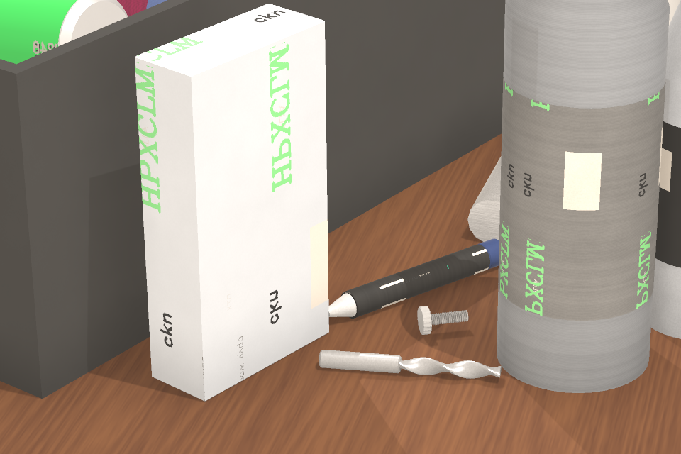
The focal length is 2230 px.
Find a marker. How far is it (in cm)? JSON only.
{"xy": [416, 280], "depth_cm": 116.3}
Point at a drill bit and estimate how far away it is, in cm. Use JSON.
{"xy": [398, 364], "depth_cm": 109.4}
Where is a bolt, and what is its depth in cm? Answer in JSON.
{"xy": [438, 318], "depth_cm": 113.3}
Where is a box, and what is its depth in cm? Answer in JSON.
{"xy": [234, 196], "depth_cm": 104.8}
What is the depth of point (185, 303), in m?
1.06
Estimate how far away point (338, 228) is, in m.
1.25
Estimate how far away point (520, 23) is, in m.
1.02
